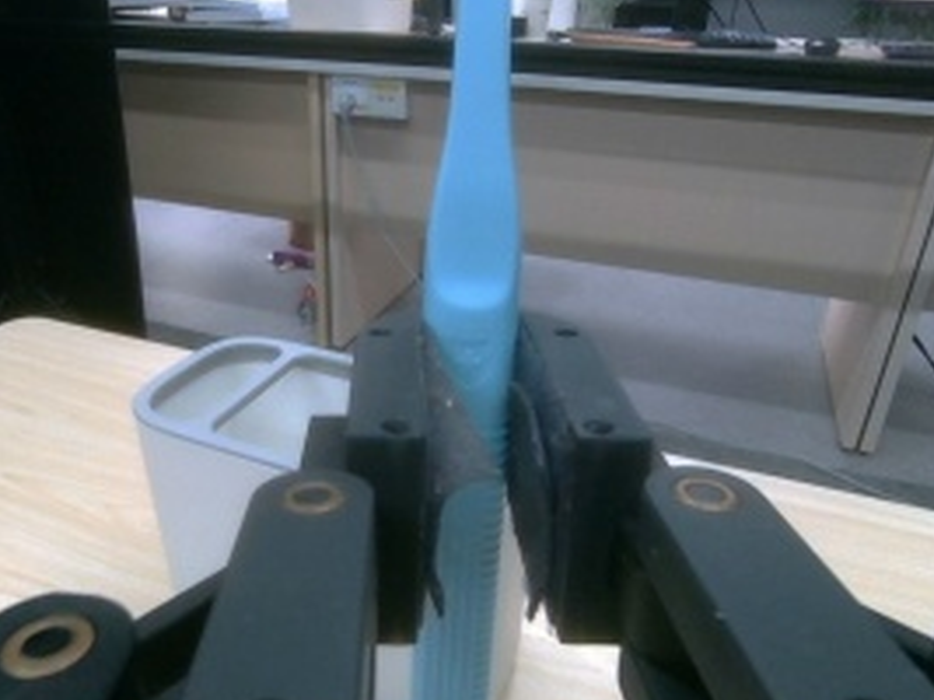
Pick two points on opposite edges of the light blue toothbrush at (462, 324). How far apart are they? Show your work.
Actual size ~ 1.1 cm
Edges: (429, 323), (516, 328)
Size in the image = sqrt((516 - 429)**2 + (328 - 323)**2) = 87 px
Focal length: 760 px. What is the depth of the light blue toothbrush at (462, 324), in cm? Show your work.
Depth = focal length * actual size / size in the image = 760 * 1.1 / 87 = 9.6 cm
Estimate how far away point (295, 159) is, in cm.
171.8
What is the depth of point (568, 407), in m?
0.080
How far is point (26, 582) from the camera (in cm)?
35.3
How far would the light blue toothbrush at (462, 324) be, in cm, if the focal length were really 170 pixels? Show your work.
Depth = focal length * actual size / size in the image = 170 * 1.1 / 87 = 2.1 cm
